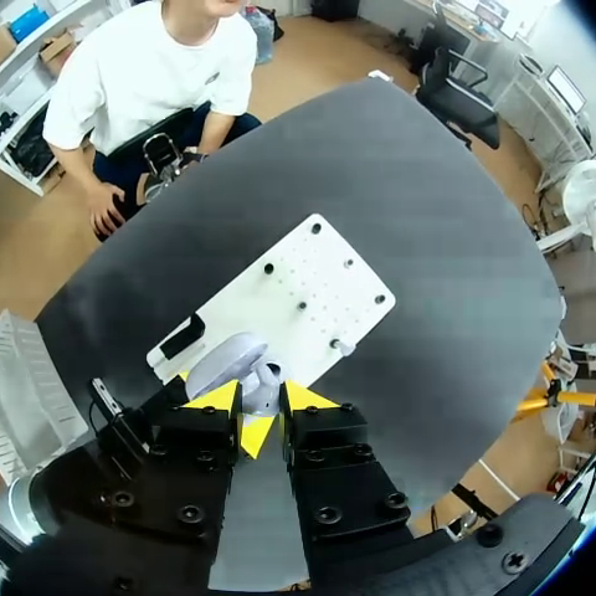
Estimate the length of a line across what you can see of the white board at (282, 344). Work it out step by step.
Physical span ≈ 16.0 cm
Edges: (230, 282), (314, 381)
Span in the image = √((314 − 230)² + (381 − 282)²) = 130 px
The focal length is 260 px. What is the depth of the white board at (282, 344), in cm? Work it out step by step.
Depth = focal length × physical span / span in the image = 260 × 16.0 / 130 = 32.0 cm
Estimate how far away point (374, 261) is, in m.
0.33
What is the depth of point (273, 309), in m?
0.32
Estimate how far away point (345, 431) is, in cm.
7.4
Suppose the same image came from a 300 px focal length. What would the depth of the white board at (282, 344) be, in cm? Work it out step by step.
Depth = focal length × physical span / span in the image = 300 × 16.0 / 130 = 36.9 cm
